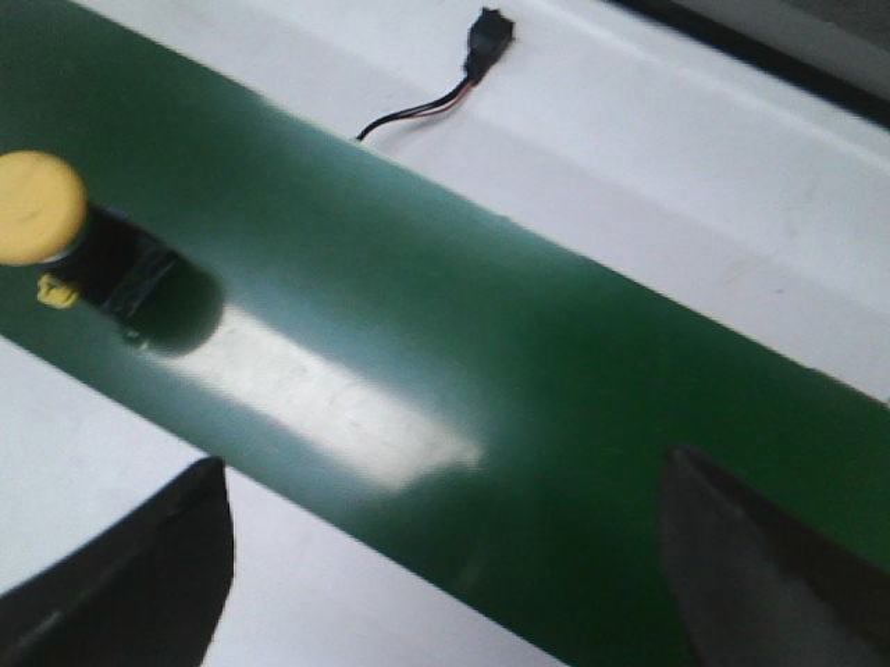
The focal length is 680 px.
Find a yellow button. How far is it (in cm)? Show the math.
Pixel: (42, 191)
Endpoints: (43, 153), (43, 260)
Size in the image = 260 - 153 = 107 px
Real size ≈ 3.4 cm
Depth = focal length * real size / size in the image = 680 * 3.4 / 107 = 21.6 cm
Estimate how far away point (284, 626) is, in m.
0.319
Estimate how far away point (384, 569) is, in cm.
32.4
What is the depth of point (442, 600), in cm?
32.1
